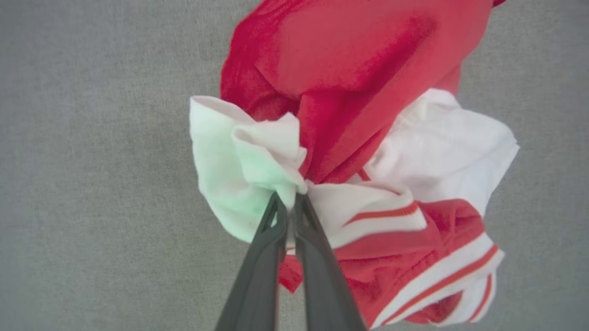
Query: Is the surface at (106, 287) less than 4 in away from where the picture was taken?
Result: No.
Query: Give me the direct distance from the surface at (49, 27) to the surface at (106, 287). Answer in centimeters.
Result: 22.8 cm.
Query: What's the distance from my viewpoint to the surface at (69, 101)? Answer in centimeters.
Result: 17.5 cm.
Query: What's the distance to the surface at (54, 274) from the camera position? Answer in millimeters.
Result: 188 mm.
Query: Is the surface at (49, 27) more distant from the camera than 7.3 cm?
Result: Yes.
